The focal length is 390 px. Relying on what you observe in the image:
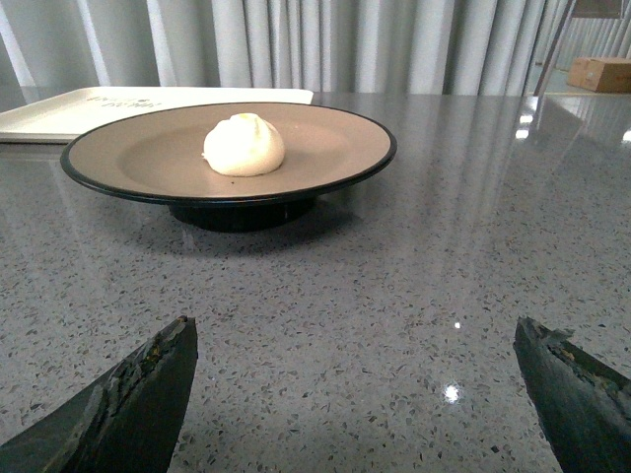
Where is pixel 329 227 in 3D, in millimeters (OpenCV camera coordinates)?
(9, -9, 265)

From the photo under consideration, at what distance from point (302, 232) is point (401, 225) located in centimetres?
6.8

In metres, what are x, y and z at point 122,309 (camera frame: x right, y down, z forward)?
(-0.094, 0.034, 0.191)

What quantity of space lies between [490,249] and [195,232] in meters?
0.19

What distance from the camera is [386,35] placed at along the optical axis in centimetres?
65.5

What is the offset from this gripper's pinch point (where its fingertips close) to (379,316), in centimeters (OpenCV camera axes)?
(2.2, 1.3, 8.6)

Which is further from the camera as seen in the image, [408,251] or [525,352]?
[408,251]

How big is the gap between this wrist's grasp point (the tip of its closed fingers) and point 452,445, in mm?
68

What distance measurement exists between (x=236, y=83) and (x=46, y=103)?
0.29 m

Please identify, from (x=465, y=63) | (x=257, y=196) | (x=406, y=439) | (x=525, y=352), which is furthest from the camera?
(x=465, y=63)

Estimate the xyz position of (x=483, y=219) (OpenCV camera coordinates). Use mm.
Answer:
(118, -15, 276)

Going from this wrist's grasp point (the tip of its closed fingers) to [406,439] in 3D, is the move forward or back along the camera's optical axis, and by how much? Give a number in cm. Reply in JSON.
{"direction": "forward", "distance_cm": 3.3}

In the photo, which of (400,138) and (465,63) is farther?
(465,63)

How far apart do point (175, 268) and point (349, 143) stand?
167 mm

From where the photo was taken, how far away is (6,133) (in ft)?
1.39

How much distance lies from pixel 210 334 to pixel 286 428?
0.06 meters

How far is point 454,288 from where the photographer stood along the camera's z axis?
20.7cm

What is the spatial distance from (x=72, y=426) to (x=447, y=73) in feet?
2.47

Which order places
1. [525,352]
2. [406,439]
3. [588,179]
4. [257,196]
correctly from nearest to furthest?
[525,352] < [406,439] < [257,196] < [588,179]

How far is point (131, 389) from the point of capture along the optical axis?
0.07 metres

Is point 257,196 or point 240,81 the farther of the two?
point 240,81

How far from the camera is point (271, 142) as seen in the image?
0.910 feet

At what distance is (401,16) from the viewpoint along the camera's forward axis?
65.4 cm

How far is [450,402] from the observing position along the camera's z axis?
0.15 m

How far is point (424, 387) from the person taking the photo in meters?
0.15

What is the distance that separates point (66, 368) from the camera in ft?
0.52

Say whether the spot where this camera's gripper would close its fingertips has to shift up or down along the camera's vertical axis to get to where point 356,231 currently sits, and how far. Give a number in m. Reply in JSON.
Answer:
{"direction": "up", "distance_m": 0.029}
